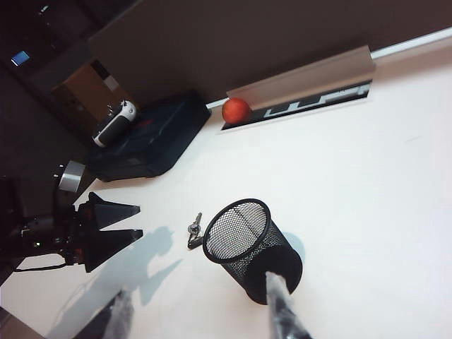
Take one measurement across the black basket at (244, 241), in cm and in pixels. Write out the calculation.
Physical size ≈ 7.7 cm
Edge pixels: (226, 270), (281, 234)
Size in the image = √((281 - 226)² + (270 - 234)²) = 66 px
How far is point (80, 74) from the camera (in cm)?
298.4
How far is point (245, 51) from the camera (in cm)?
77.5
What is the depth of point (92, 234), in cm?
43.4
